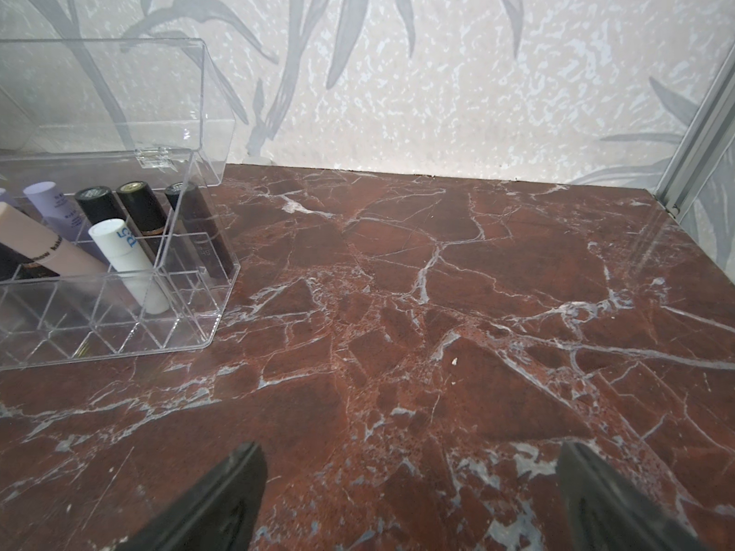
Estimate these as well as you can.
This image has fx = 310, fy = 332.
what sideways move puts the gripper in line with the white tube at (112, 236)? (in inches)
My estimate is 7.7 inches to the left.

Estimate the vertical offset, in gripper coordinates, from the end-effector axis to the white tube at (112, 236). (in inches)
It's 0.8 inches up in the gripper's frame.

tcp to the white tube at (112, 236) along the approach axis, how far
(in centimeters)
12.7 centimeters along the approach axis.

